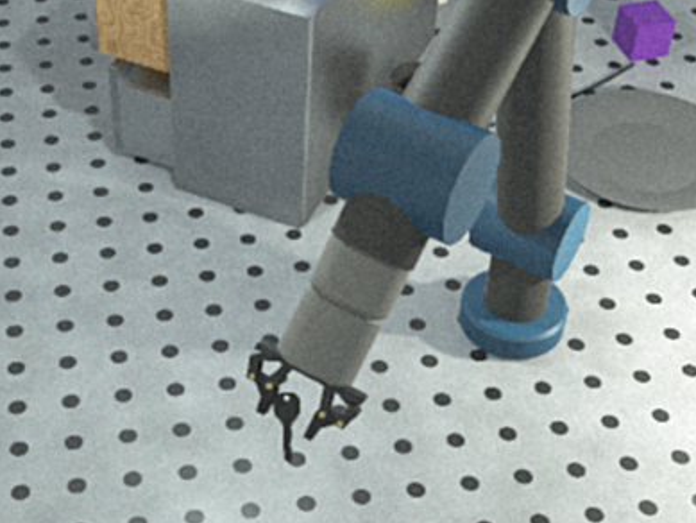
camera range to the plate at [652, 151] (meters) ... 1.79
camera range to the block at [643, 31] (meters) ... 1.91
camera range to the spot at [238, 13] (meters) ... 1.49
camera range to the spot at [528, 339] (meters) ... 1.50
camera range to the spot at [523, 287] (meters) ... 1.48
